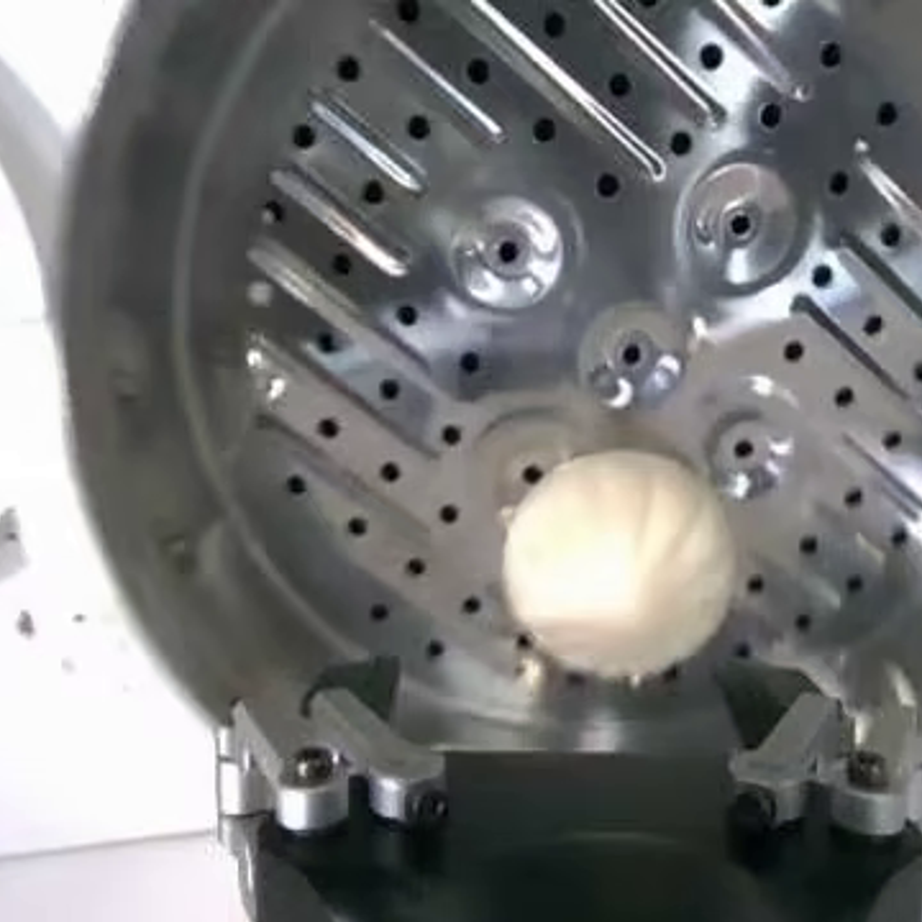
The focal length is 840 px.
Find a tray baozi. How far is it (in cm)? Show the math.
Location: (621, 559)
Edges: (503, 563), (736, 563)
Span in the image = 736 − 503 = 233 px
Physical span ≈ 7.4 cm
Distance = focal length × physical span / span in the image = 840 × 7.4 / 233 = 26.7 cm
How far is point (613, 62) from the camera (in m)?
0.241
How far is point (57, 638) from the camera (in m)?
0.457
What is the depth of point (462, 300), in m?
0.264
